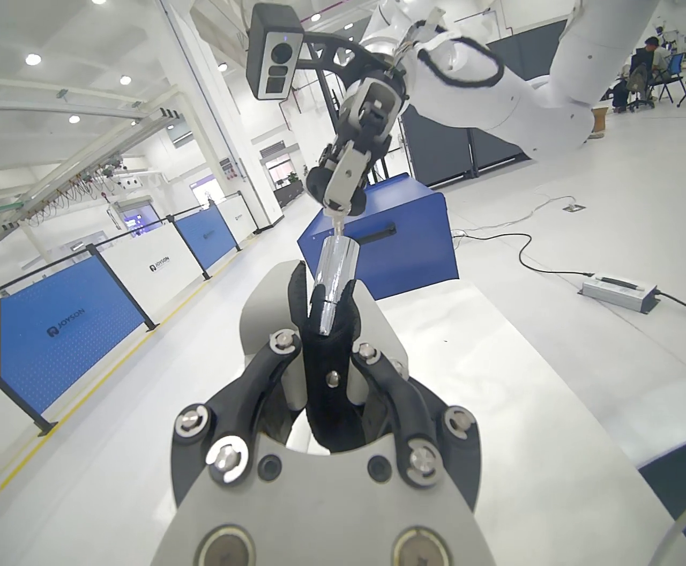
| depth to the point at (124, 392) | 205 cm. |
| depth to the key seen at (338, 219) | 21 cm. |
| depth to the point at (275, 162) | 768 cm. |
| depth to the point at (182, 159) | 636 cm. |
| depth to the point at (505, 335) | 45 cm. |
| depth to the point at (422, 181) | 393 cm. |
| the point at (484, 17) z-depth | 541 cm. |
| estimated depth of the point at (395, 210) | 66 cm. |
